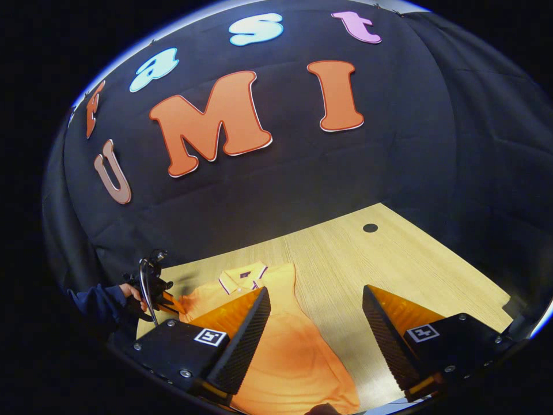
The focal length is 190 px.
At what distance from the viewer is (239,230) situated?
26.46 inches

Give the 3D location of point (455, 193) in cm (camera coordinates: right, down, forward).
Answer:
(82.8, -8.7, 55.7)

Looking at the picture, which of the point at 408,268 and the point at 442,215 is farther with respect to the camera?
the point at 442,215

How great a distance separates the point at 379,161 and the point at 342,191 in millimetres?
196

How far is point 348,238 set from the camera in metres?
0.552

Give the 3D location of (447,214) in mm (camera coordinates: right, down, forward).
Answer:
(860, 32, 638)

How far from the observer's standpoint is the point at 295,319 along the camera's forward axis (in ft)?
1.076

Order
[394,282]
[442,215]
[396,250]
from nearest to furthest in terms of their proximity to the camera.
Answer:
[394,282] → [396,250] → [442,215]

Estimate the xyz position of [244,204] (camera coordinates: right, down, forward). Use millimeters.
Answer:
(-110, -10, 624)

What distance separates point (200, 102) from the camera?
1.423 feet

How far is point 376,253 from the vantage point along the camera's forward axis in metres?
0.442

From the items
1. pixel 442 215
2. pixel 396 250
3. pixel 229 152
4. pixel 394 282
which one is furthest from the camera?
pixel 442 215

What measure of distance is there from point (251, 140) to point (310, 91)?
0.826ft

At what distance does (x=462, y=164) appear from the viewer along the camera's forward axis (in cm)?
47.1

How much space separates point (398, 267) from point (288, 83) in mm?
658

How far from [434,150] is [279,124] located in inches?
25.60

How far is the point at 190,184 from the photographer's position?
22.05 inches

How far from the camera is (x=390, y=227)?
0.520 metres

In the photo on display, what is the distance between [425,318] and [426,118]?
820 millimetres

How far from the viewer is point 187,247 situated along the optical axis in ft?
2.239

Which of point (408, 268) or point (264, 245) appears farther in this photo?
point (264, 245)

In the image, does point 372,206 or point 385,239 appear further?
point 372,206

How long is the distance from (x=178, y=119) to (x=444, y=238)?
130.2 cm
